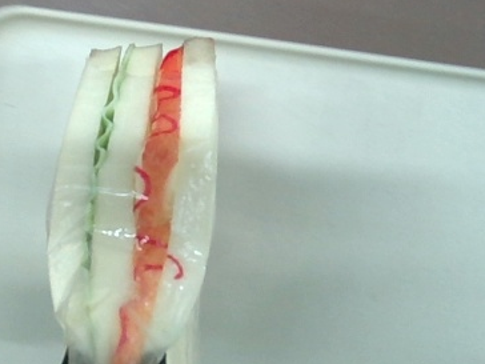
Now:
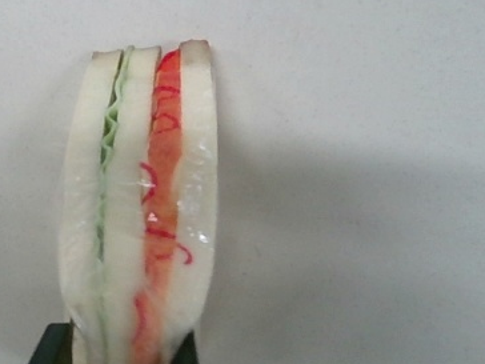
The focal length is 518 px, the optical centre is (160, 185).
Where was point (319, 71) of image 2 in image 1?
[419, 159]
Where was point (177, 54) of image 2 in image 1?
moved
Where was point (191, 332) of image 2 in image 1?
on the gripper
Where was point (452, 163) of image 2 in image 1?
out of view
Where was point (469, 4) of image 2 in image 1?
out of view
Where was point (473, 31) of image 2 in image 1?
out of view
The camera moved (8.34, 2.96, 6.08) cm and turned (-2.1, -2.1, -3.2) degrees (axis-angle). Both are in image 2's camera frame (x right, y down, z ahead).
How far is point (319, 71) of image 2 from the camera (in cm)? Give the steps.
Match in image 1: (419, 159)
Lens distortion: small
Corrected for the turn = (419, 159) rotated by (2.1, 2.1, 3.2) degrees = (445, 155)
Parallax in x = 445 - 319 = 126 px
Pixels from centre = 445 - 160 = 285 px
Depth = (focal length * move right - pixels from centre * move ahead) / parallax = (518 * 8.34 - 285 * 6.08) / 126 = (4320.12 - 1732.8) / 126 = 2587.32 / 126 = 20.5 cm
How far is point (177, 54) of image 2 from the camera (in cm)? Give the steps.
Match in image 1: it moved, so can't triangulate
Estimated depth ~ 19.1 cm
